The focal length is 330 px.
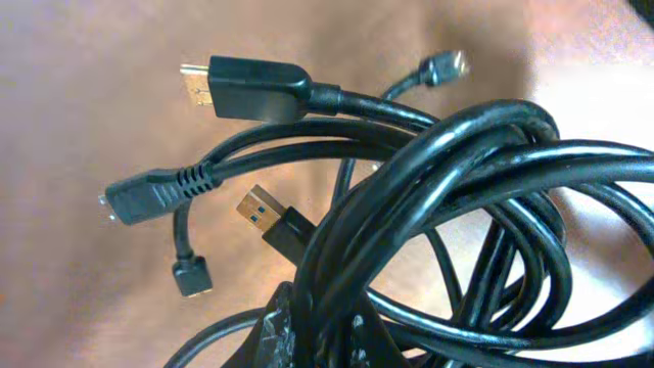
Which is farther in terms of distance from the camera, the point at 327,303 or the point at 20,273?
the point at 20,273

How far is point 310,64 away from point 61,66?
0.217 meters

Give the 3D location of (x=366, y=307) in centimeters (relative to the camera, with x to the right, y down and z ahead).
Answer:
(0.9, 2.9, 7.7)

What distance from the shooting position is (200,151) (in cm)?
27.3

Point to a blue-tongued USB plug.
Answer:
(268, 214)

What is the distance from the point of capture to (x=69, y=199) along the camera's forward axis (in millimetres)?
266

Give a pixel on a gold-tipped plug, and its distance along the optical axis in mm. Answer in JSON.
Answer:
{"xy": [246, 84], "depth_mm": 115}

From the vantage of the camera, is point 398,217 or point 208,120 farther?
point 208,120

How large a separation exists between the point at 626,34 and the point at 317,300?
0.381 m

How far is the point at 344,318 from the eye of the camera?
0.242ft

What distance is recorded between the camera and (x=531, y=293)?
0.104 m

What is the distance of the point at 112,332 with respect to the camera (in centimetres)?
24.8

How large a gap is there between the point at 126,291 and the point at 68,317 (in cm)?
4.6

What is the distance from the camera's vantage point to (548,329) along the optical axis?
102 millimetres

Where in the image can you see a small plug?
(441,67)

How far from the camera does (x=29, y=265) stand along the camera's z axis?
25.7 centimetres

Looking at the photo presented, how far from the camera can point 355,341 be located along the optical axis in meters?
0.062

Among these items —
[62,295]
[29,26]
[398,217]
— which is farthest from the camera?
[29,26]

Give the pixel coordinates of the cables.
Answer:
(481,175)

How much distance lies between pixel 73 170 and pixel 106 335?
0.135 meters

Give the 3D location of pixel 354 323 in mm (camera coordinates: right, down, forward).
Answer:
(6, 29, 70)
